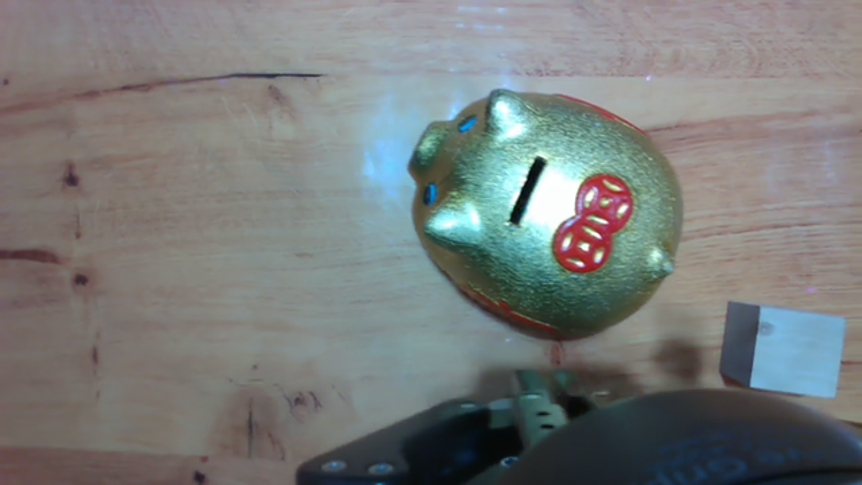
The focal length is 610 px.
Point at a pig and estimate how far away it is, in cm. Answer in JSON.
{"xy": [551, 213], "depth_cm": 30.0}
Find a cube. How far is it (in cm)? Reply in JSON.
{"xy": [784, 349], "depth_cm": 36.5}
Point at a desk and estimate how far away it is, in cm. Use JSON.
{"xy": [202, 270], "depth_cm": 43.6}
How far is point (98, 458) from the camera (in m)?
0.441
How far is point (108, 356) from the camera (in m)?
0.440
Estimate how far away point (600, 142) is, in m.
0.309
